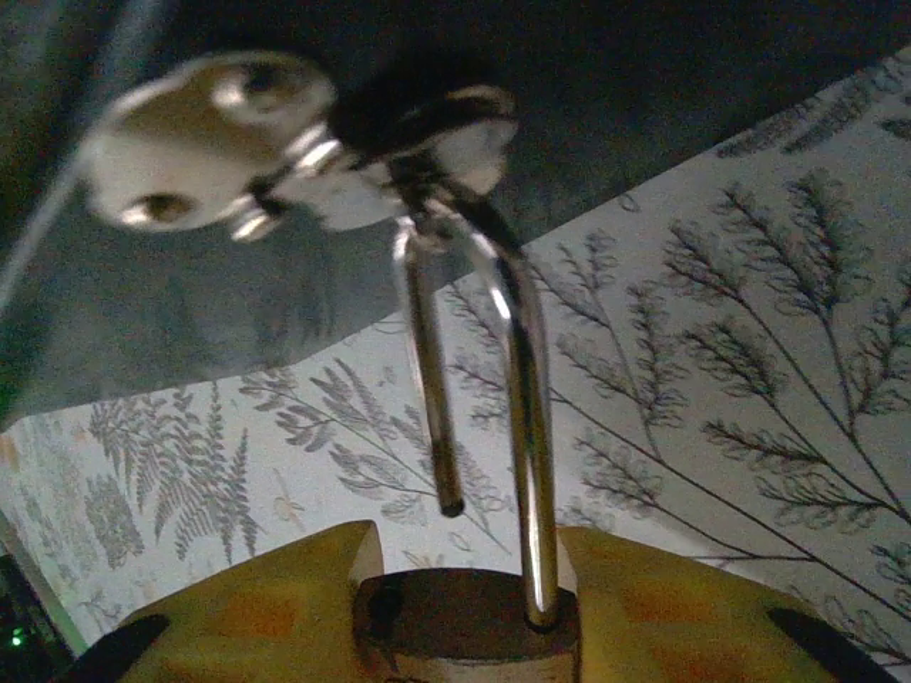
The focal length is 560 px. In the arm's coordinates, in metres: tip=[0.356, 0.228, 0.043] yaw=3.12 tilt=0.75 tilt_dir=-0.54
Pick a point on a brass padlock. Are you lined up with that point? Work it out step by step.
Brass padlock: at (457, 621)
Spot straight below the gripper: (466, 552)
Error right in the picture ~ 0.008 m
Error up in the picture ~ -0.004 m
Picture right, in the arm's axes = (cos(yaw), sin(yaw)) = (cos(3.12), sin(3.12)) = (-1.000, 0.022)
Picture up, in the arm's axes = (-sin(yaw), cos(yaw)) = (-0.022, -1.000)
Move = error right * picture right + error up * picture up = 0.008 * (-1.000, 0.022) + (-0.004) * (-0.022, -1.000) = (-0.008, 0.004) m
Goal = tip + move = (0.356, 0.228) + (-0.008, 0.004) = (0.348, 0.232) m
Distance to move = sqrt((-0.008)**2 + 0.004**2) = 0.009 m
Lined up (within 0.02 m)? 0.009 < 0.02, so yes
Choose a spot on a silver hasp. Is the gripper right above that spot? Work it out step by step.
Silver hasp: at (214, 143)
Spot straight below the gripper: (466, 552)
Error right in the picture ~ 0.002 m
Error up in the picture ~ 0.059 m
Picture right, in the arm's axes = (cos(yaw), sin(yaw)) = (cos(3.12), sin(3.12)) = (-1.000, 0.022)
Picture up, in the arm's axes = (-sin(yaw), cos(yaw)) = (-0.022, -1.000)
Move = error right * picture right + error up * picture up = 0.002 * (-1.000, 0.022) + 0.059 * (-0.022, -1.000) = (-0.003, -0.059) m
Goal = tip + move = (0.356, 0.228) + (-0.003, -0.059) = (0.353, 0.169) m
Distance to move = sqrt((-0.003)**2 + (-0.059)**2) = 0.059 m
Lined up (within 0.02 m)? 0.059 >= 0.02, so no
